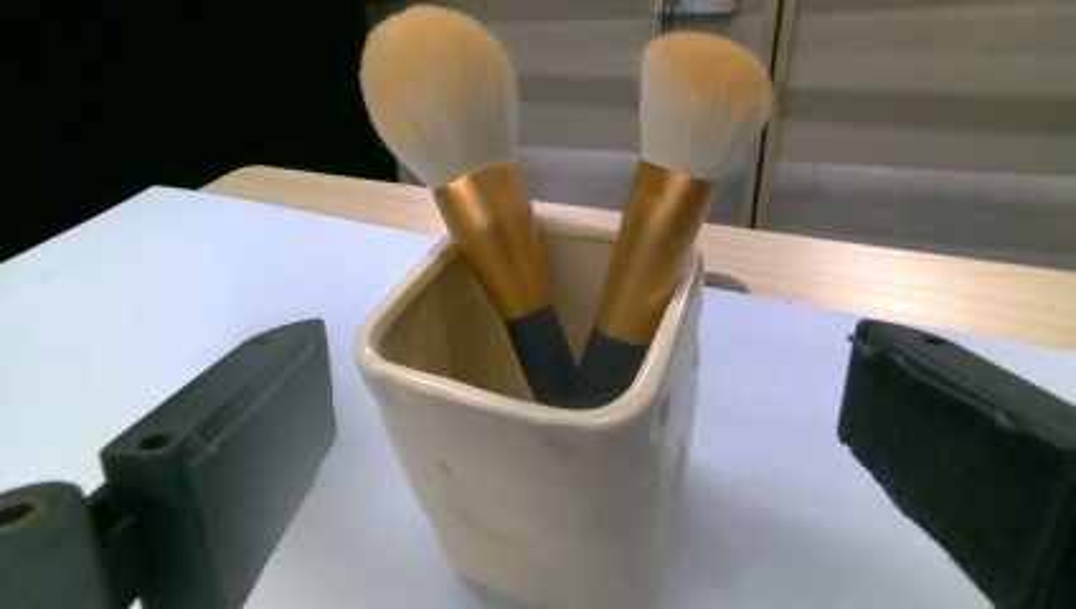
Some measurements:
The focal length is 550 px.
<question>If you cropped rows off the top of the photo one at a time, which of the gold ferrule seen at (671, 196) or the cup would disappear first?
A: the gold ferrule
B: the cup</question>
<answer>A</answer>
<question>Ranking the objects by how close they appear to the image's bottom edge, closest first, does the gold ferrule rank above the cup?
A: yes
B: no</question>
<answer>B</answer>
